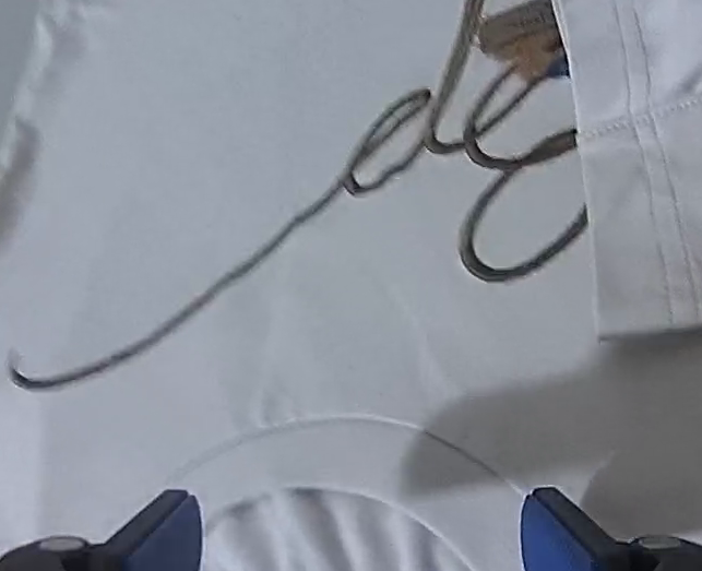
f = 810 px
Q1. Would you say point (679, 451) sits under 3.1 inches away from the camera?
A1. no

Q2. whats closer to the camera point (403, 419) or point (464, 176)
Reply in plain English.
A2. Should be point (403, 419).

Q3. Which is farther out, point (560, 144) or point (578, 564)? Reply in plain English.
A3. Farther: point (560, 144)

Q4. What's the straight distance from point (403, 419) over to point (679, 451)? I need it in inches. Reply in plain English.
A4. approx 2.8 inches

